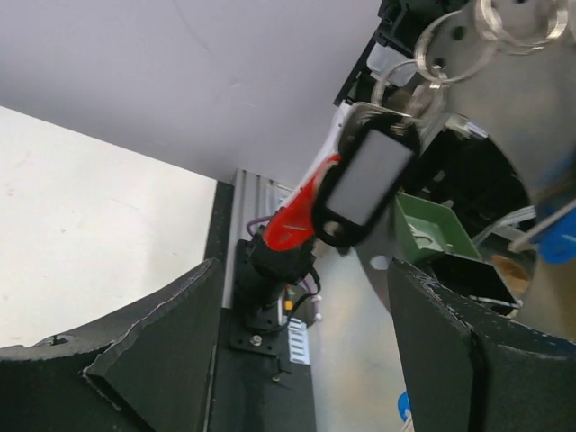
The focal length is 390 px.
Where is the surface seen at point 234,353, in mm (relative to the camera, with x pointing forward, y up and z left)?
(489, -171, 66)

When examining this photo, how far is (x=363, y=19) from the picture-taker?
61.3 cm

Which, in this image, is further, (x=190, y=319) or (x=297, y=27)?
(x=297, y=27)

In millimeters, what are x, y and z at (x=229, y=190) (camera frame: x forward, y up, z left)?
(734, 47, 106)

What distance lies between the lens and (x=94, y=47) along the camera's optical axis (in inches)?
24.38

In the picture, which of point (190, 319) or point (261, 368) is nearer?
point (190, 319)

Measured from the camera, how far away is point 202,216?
0.649m

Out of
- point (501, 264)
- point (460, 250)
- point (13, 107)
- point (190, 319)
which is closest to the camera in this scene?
point (190, 319)

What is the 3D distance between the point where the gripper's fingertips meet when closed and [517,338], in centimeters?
8.5

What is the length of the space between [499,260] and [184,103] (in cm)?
245.6

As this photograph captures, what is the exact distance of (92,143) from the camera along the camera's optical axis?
66.0cm

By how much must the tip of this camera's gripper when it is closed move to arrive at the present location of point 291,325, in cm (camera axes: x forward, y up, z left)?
(41.0, -13.7, 0.2)

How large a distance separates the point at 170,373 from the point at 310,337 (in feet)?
1.621

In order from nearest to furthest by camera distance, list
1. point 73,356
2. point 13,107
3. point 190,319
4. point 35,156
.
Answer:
1. point 73,356
2. point 190,319
3. point 35,156
4. point 13,107

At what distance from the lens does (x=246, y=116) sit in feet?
2.342

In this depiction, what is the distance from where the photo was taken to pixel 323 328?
585 millimetres

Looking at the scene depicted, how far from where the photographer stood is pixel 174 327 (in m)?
0.095

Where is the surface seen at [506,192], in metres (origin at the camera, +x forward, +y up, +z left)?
(1.693, 0.107, -0.983)

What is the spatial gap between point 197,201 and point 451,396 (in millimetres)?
623

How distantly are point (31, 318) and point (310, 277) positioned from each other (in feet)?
1.238

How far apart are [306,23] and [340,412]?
570 mm

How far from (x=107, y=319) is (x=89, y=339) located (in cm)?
1.5

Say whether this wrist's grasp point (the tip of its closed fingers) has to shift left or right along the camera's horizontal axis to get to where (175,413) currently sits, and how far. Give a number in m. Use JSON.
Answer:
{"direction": "left", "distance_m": 0.035}

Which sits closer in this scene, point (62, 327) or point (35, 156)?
point (62, 327)

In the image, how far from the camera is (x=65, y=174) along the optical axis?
0.586m

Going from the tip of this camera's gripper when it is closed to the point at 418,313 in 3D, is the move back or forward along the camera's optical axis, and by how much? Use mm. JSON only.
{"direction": "back", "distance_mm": 44}

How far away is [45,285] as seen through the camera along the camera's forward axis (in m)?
0.453
